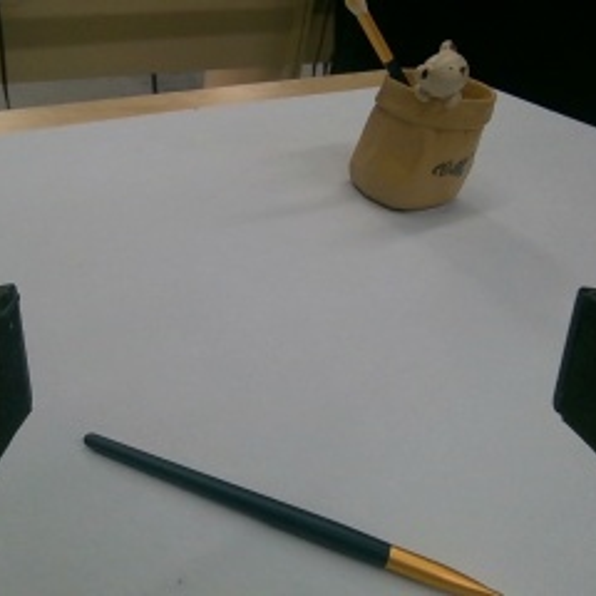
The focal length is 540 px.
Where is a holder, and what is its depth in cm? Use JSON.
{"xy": [420, 140], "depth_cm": 34.3}
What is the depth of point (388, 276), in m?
0.308
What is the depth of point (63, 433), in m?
0.200
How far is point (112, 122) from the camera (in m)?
0.441
